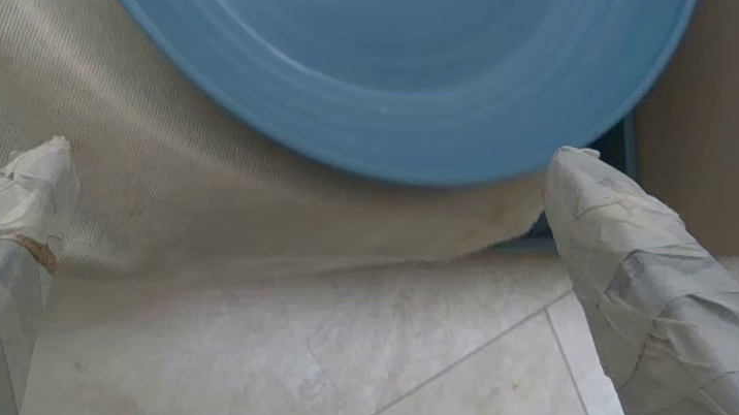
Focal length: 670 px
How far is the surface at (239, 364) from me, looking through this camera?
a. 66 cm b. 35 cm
a.

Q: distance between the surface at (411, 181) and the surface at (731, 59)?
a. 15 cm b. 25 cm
a.

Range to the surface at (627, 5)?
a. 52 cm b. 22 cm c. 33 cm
b.

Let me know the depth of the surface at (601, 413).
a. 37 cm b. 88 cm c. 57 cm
b.

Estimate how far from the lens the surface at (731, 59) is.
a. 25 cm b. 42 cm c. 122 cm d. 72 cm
a.

